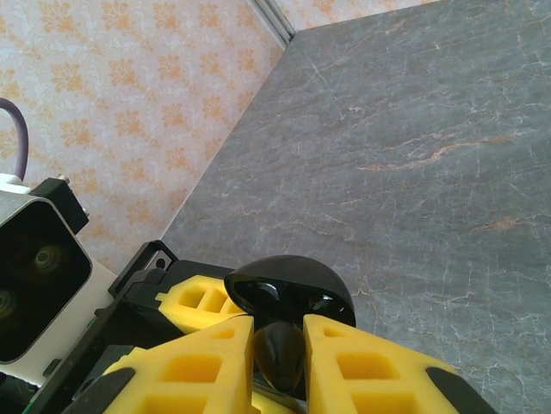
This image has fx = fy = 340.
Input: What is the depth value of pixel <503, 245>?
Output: About 11.9 inches from the camera.
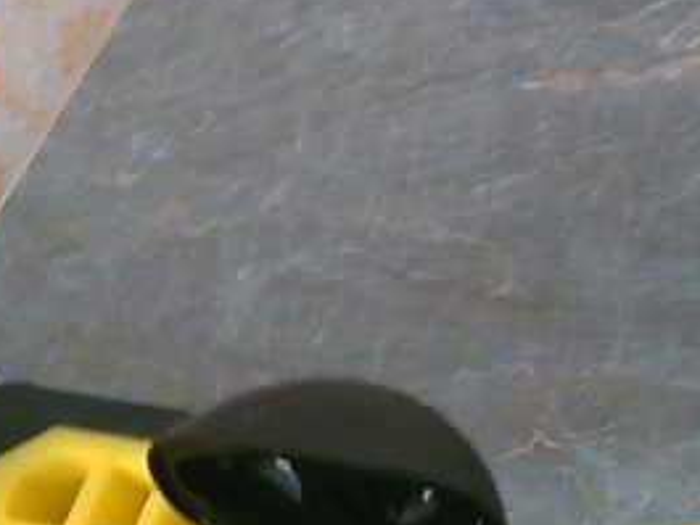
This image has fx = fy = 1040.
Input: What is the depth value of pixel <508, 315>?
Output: About 16.5 inches from the camera.
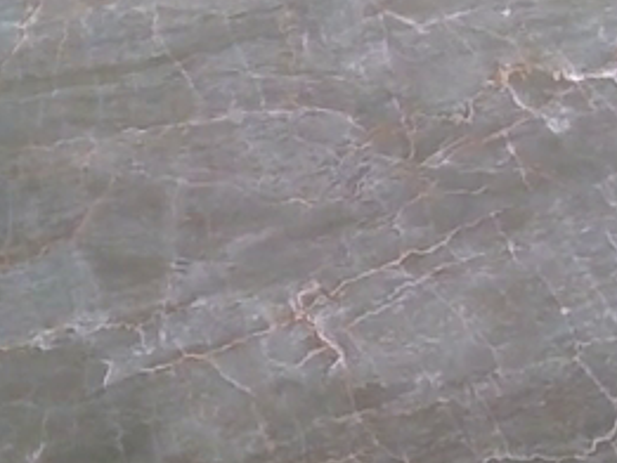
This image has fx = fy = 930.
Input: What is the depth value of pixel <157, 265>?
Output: About 8.5 inches from the camera.
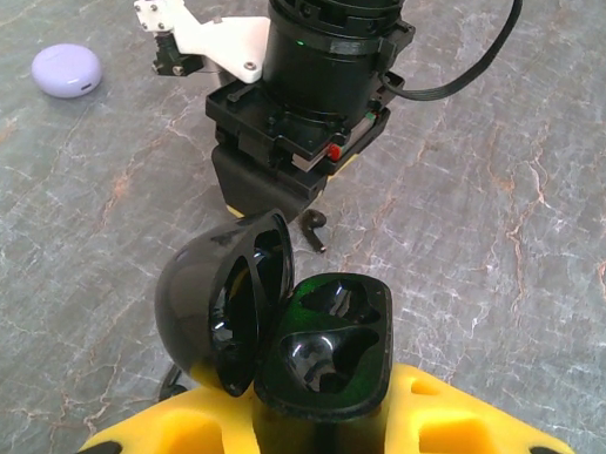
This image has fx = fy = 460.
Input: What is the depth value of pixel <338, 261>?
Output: About 12.0 inches from the camera.
